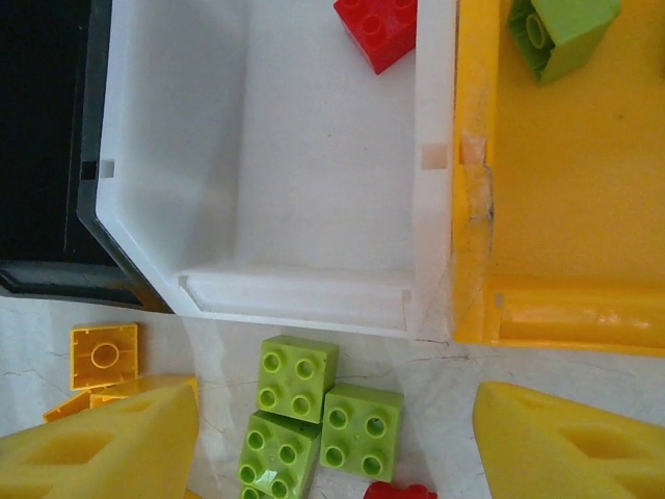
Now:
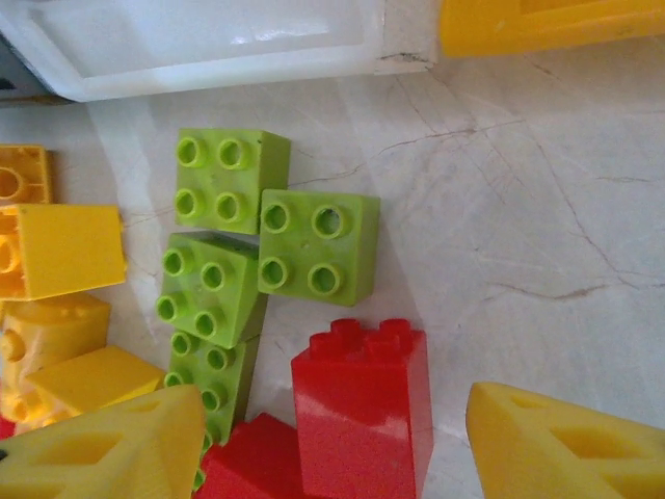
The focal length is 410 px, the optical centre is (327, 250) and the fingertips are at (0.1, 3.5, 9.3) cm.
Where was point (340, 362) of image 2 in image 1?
out of view
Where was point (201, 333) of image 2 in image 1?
[275, 495]
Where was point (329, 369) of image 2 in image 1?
out of view
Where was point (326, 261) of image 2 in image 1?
[373, 452]
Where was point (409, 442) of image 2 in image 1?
out of view
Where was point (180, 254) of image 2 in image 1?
[261, 434]
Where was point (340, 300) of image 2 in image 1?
[382, 477]
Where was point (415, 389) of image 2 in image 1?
out of view
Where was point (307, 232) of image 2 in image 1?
[359, 429]
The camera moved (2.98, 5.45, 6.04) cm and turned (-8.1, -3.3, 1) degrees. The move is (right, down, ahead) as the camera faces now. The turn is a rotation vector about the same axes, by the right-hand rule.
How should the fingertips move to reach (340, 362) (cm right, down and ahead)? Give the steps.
In image 1: out of view, so can't triangulate
Depth by eye: about 10.6 cm
Right of the camera = (x - centre x) * depth / focal length = (340 - 327) * 10.6 / 410 = 0.3 cm
Down from the camera = (y - centre y) * depth / focal length = (362 - 250) * 10.6 / 410 = 2.9 cm
From the fingertips = (right, down, depth) - fingertips = (0.3, 2.9, 10.6) - (0.1, 3.5, 9.3) = (0.2, -0.6, 1.3) cm
Between the fingers? maybe
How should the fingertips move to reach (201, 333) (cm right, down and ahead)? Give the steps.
In image 1: (275, 495)
Lens distortion: small
Corrected for the turn = (275, 495) rotated by (8.1, 3.3, -1) degrees = (305, 422)
Parallax in x = 305 - 201 = 104 px
Pixels from centre = 305 - 327 = -22 px
Depth = (focal length * move right - pixels from centre * move ahead) / parallax = (410 * 2.98 - (-22) * 6.04) / 104 = (1221.8 - (-132.88)) / 104 = 1354.68 / 104 = 13.0 cm
Right of the camera = (x - centre x) * depth / focal length = (201 - 327) * 13.0 / 410 = -4.0 cm
Down from the camera = (y - centre y) * depth / focal length = (333 - 250) * 13.0 / 410 = 2.6 cm
From the fingertips = (right, down, depth) - fingertips = (-4.0, 2.6, 13.0) - (0.1, 3.5, 9.3) = (-4.1, -0.9, 3.7) cm
Between the fingers? no
